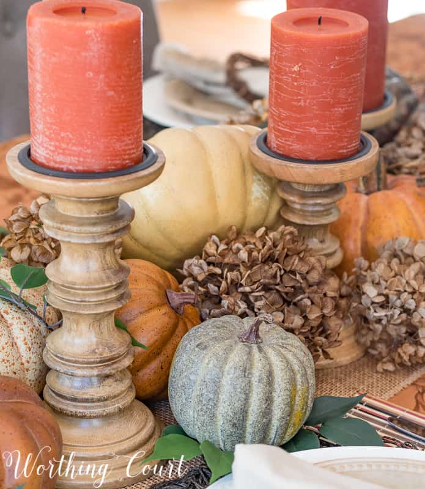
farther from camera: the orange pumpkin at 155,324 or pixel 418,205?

pixel 418,205

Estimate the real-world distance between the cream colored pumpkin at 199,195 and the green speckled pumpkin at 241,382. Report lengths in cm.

23.9 cm

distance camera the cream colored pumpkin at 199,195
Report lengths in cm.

99.1 cm

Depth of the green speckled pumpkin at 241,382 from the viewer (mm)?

801 mm

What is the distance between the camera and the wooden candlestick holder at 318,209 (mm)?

963 mm

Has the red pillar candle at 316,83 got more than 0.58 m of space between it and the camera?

yes

